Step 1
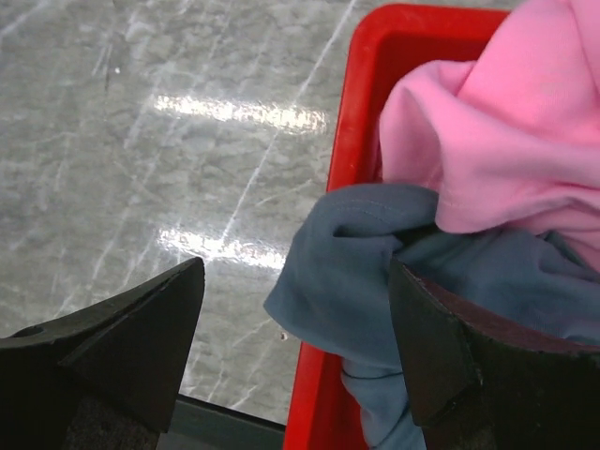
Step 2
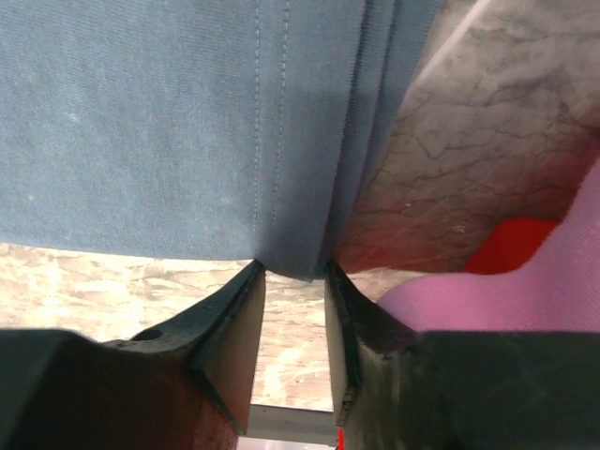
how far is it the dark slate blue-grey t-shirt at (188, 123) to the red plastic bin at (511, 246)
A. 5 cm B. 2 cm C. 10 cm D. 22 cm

C

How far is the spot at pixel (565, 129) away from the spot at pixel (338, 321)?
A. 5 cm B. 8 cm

B

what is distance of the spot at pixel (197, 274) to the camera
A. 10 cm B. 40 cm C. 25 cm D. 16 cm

D

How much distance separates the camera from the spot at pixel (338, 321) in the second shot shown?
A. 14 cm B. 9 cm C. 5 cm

B

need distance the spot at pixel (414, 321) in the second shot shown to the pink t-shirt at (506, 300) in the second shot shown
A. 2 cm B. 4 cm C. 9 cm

A

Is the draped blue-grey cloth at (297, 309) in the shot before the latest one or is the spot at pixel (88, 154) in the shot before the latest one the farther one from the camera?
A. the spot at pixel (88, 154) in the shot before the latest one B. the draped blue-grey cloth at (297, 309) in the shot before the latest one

A

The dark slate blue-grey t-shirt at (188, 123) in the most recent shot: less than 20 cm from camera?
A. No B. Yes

B

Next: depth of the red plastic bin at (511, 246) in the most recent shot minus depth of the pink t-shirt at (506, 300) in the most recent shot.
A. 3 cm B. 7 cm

A

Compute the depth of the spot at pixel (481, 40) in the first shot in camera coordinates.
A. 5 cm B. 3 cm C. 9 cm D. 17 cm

D

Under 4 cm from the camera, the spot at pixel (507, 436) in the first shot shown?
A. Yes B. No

B

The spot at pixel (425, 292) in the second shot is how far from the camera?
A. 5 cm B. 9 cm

B

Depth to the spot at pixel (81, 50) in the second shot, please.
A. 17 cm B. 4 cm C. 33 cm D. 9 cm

D

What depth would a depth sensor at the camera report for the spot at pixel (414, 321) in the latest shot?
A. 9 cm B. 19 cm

A

